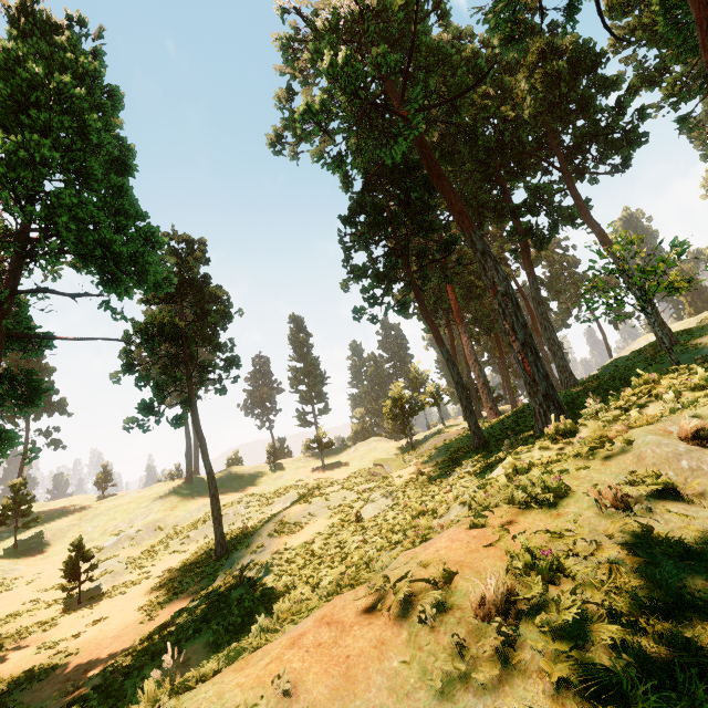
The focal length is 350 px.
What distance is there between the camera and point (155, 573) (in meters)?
23.4

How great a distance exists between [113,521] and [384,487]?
1321 inches

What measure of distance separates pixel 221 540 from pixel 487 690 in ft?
80.0

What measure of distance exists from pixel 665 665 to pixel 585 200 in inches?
1349

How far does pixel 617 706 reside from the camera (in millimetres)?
1844

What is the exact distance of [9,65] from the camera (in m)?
13.2

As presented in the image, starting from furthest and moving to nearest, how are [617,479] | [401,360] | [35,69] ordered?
1. [401,360]
2. [35,69]
3. [617,479]

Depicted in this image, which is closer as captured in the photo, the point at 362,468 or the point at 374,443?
the point at 362,468

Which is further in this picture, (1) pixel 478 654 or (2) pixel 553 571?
(2) pixel 553 571

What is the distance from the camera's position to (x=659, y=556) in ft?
8.50

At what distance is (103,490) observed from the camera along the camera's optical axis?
198 ft

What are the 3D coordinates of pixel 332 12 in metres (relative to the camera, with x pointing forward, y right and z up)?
(19.81, -1.21, 19.10)

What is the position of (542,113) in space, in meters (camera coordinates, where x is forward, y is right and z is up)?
(27.52, 14.66, 18.70)

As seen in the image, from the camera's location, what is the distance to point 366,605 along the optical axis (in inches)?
119

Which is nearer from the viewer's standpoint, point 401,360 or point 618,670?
point 618,670

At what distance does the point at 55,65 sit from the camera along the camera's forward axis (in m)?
14.9

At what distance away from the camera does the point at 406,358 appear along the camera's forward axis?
2881 inches

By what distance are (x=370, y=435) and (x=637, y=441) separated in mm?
67040

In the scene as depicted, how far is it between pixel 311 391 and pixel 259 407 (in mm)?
14841

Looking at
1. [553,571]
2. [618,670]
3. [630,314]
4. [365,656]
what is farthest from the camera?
[630,314]

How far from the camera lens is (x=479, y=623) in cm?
249

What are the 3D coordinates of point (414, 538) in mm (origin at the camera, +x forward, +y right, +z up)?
(9141, 1557, -4756)

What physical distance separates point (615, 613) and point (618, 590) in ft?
0.99
